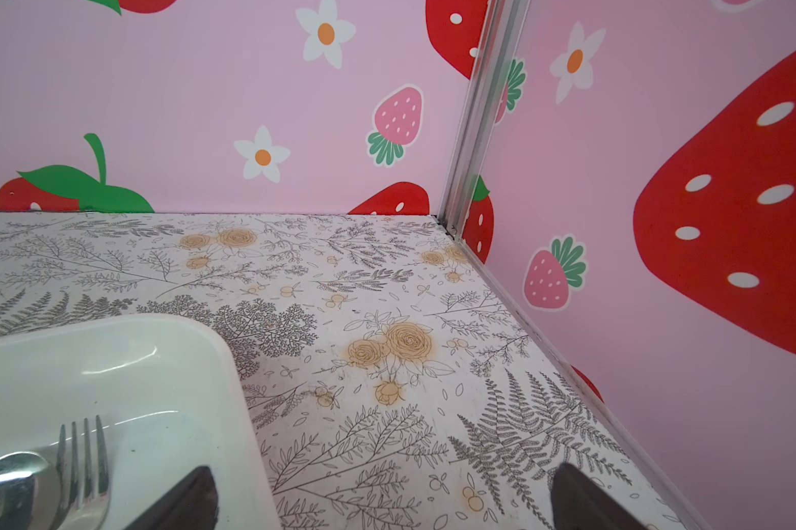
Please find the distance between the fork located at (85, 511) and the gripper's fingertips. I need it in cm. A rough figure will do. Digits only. 17
